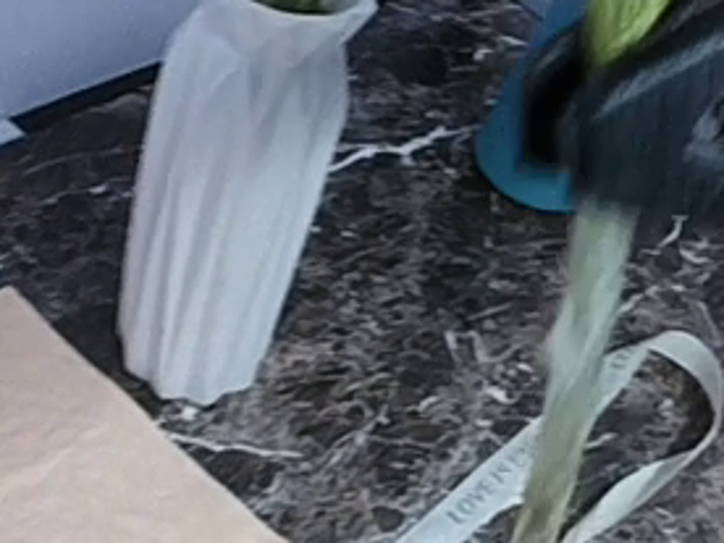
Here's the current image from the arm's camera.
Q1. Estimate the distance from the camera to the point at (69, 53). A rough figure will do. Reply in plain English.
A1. The depth is 589 mm.

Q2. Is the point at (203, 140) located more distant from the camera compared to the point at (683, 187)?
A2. yes

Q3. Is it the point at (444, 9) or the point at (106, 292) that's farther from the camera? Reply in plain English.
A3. That would be the point at (444, 9).

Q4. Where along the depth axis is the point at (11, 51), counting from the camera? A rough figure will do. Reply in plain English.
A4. Its depth is about 546 mm.

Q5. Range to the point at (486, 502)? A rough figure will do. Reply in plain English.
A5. 479 mm or so.

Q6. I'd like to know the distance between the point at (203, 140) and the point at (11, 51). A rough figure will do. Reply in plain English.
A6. Approximately 281 mm.

